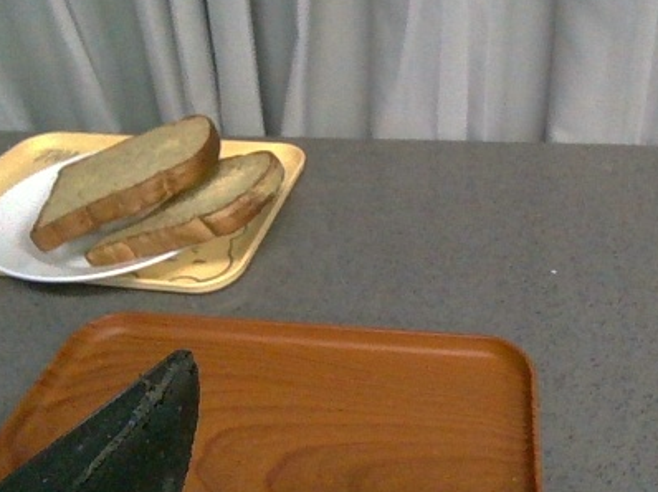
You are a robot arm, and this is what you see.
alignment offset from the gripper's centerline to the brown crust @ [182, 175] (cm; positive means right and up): [-18.1, -14.1]
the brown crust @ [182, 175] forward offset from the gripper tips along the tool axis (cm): 35.8
